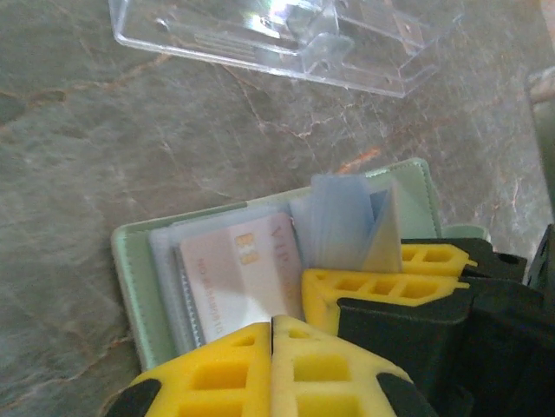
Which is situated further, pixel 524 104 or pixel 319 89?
pixel 524 104

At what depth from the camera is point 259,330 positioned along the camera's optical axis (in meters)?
0.082

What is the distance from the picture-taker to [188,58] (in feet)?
0.500

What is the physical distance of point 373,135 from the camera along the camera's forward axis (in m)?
0.220

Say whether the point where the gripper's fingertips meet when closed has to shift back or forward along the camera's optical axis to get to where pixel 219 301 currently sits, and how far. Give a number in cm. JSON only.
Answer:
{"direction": "forward", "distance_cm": 3.0}

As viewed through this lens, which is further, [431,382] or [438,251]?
[438,251]

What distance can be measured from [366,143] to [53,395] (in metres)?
0.193

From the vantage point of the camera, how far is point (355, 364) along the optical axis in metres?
0.066

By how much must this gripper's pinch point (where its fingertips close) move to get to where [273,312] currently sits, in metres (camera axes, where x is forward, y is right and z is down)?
(0.042, -0.001, 0.006)

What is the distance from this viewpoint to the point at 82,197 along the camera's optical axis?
11.7cm

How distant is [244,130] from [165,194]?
2.00 inches

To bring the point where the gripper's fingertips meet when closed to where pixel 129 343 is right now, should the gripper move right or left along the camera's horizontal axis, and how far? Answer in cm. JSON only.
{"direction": "left", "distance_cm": 5.0}

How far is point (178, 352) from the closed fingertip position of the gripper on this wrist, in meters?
0.044

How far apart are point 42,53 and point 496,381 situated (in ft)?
0.572

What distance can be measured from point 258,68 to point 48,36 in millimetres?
92

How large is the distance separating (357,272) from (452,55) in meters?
0.288

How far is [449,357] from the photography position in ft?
0.300

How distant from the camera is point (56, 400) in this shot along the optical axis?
0.333 ft

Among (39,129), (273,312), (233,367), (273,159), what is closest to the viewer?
(233,367)

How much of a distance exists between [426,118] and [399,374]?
24.5 centimetres

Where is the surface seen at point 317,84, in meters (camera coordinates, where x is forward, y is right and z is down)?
(0.199, 0.026, -0.073)

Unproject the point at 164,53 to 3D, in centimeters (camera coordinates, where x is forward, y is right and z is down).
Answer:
(14.6, -4.7, -6.7)

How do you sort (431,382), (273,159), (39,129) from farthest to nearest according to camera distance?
1. (273,159)
2. (39,129)
3. (431,382)

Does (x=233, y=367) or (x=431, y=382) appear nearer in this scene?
(x=233, y=367)

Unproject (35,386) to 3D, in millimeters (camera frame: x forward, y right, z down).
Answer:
(100, -70, 52)

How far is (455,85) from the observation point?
308mm

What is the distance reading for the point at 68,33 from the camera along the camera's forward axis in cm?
12.5
